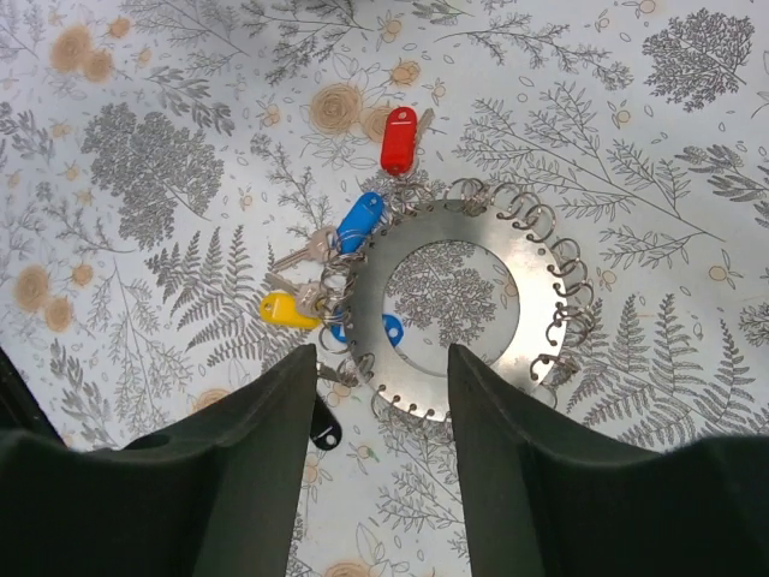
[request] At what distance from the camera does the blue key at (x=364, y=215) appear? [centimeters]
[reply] approximately 31 centimeters
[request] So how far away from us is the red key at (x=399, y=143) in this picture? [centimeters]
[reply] approximately 31 centimeters
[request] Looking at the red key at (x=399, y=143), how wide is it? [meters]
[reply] approximately 0.02 meters
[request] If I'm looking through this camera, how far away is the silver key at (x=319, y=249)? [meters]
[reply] approximately 0.33 meters
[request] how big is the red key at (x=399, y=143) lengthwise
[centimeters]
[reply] approximately 5 centimeters
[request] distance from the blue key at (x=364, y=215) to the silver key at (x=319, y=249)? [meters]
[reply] approximately 0.04 meters
